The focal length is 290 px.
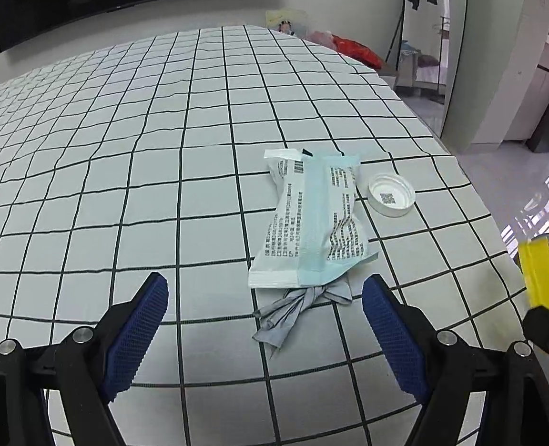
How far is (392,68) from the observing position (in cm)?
121.3

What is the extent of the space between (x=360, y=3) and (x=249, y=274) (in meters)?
1.461

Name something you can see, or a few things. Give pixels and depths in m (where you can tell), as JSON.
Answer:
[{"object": "tall mirror", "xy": [432, 0]}, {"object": "bed", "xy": [98, 185], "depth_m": 0.221}]

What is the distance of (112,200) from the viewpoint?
21.3 cm

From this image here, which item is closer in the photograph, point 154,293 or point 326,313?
point 154,293

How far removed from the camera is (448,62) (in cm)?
120.7

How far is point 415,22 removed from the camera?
1083 millimetres

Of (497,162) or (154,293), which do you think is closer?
(154,293)

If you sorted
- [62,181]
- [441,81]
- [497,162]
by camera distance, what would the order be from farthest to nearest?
[497,162] → [441,81] → [62,181]

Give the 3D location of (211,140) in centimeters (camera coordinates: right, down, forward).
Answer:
(-5.8, -7.6, 25.9)

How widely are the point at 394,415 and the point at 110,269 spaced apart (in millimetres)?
200

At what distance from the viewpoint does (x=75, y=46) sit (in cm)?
94.7

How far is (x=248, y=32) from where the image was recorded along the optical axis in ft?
1.542

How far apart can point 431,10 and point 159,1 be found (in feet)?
4.362

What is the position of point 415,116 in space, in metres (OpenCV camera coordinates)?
(0.170, -0.124, 0.304)

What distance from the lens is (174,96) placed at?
311 mm

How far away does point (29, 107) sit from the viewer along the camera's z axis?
31.9 centimetres

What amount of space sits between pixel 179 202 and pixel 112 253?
6.5cm
